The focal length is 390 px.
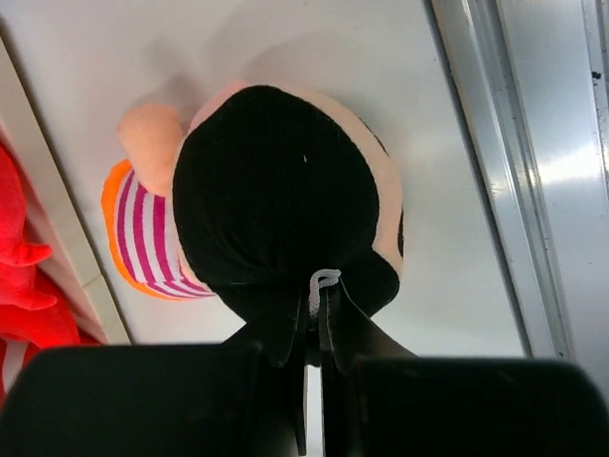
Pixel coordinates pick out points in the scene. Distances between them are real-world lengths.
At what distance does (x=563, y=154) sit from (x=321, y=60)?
0.322 feet

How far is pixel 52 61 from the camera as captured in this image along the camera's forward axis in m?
0.23

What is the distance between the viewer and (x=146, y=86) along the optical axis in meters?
0.21

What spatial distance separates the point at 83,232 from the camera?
344mm

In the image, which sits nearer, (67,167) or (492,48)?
(492,48)

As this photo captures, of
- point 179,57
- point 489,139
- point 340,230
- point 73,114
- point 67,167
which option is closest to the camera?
point 340,230

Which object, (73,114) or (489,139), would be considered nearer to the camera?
(489,139)

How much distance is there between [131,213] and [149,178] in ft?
0.07

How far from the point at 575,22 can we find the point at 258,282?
0.13m

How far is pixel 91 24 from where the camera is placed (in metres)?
0.20

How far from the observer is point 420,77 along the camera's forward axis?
14.3 cm

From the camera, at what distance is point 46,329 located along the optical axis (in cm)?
37.3

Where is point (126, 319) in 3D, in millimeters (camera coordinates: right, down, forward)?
(-198, 101, 435)

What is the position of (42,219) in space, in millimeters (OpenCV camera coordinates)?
(-206, -7, 306)

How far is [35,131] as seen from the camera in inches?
10.83

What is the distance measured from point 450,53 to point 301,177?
0.07 meters

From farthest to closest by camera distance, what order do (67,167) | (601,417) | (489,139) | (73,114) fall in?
(67,167), (73,114), (489,139), (601,417)

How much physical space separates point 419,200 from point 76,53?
0.674 ft

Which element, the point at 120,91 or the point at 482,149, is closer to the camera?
the point at 482,149

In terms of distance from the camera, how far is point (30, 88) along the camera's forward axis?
25.8 cm

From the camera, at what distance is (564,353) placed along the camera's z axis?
186mm

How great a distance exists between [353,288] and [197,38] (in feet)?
0.44

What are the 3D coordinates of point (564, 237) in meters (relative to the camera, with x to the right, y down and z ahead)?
(0.105, 0.004, 0.153)
